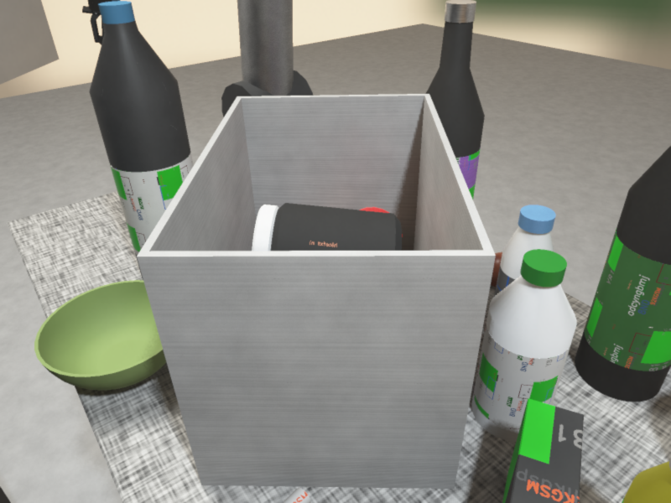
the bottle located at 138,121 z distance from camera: 52 cm
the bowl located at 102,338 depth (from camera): 55 cm
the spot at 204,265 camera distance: 29 cm
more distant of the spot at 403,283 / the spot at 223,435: the spot at 223,435
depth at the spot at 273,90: 78 cm
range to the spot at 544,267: 37 cm
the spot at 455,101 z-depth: 54 cm
